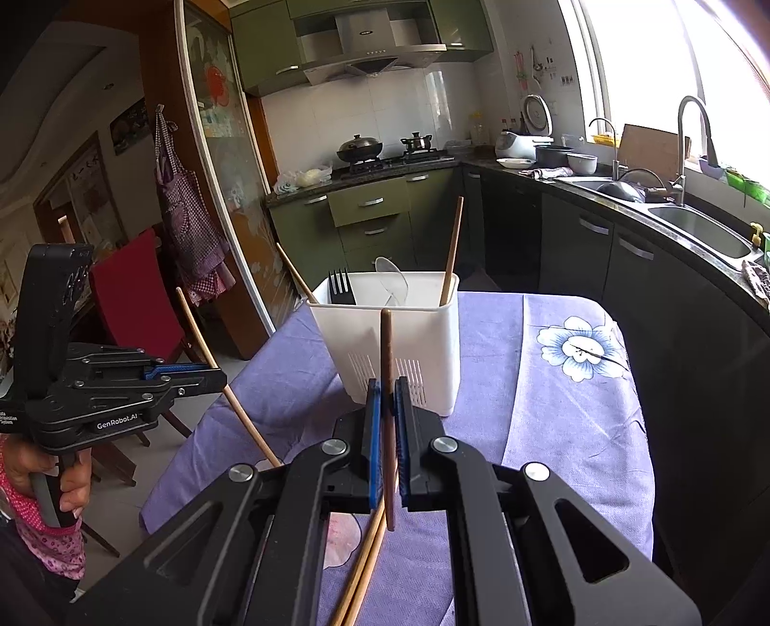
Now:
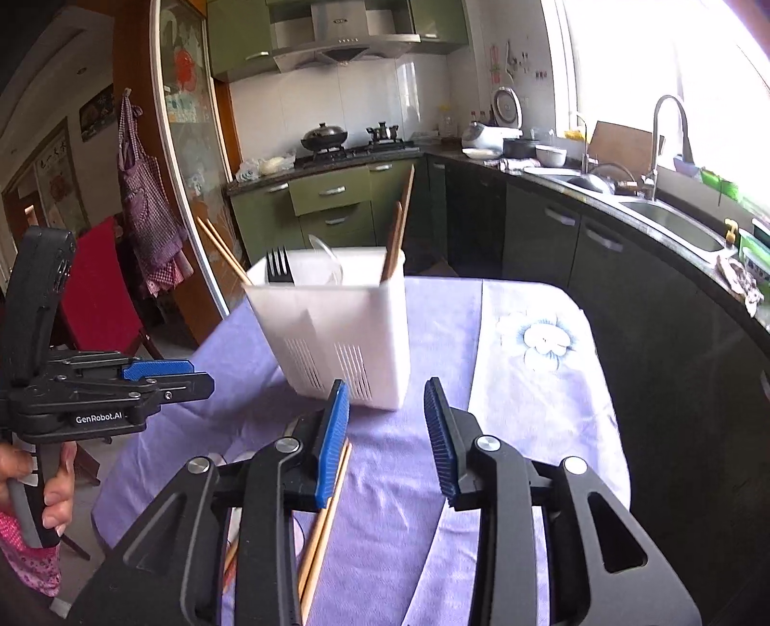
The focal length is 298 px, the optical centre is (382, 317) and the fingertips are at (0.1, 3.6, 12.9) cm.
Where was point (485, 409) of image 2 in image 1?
[527, 415]
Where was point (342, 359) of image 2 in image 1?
[402, 372]
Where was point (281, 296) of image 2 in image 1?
[345, 315]
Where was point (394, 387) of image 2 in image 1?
[448, 397]
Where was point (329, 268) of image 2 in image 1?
[390, 289]
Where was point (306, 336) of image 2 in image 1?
[369, 351]
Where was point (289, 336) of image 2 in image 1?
[352, 351]
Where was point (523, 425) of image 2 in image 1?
[561, 430]
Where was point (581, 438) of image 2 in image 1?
[613, 442]
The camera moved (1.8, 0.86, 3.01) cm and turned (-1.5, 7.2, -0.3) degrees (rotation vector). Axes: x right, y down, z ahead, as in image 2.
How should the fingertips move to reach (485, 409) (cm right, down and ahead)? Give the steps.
Match in image 1: (527, 415)
Lens distortion: too large to triangulate
Depth by eye ≈ 28.9 cm
Right of the camera ≈ 10.9 cm
Down from the camera ≈ 9.6 cm
From the fingertips = (right, down, depth) - fingertips = (10.9, 9.6, 28.9) - (0.1, 3.6, 12.9) = (10.8, 6.0, 16.0) cm
Would closing now pinch that exact spot? no
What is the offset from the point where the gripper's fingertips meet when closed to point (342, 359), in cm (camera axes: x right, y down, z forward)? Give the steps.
Match in image 1: (402, 372)
Lens distortion: small
With the camera's turn undone = (402, 372) rotated by (1.5, -7.2, 0.3) degrees = (364, 364)
Parallax in x = 364 - 342 = 22 px
Pixels from centre = 364 - 382 = -18 px
Depth = (focal length × move right - pixels from centre × move ahead) / parallax = (298 × 1.8 - (-18) × 3.01) / 22 = (536.4 - (-54.18)) / 22 = 590.58 / 22 = 26.8 cm
Right of the camera = (x - centre x) × depth / focal length = (342 - 382) × 26.8 / 298 = -3.6 cm
Down from the camera = (y - centre y) × depth / focal length = (359 - 317) × 26.8 / 298 = 3.8 cm
From the fingertips = (right, down, depth) - fingertips = (-3.6, 3.8, 26.8) - (0.1, 3.6, 12.9) = (-3.7, 0.2, 13.9) cm
Would closing now pinch that exact spot? no
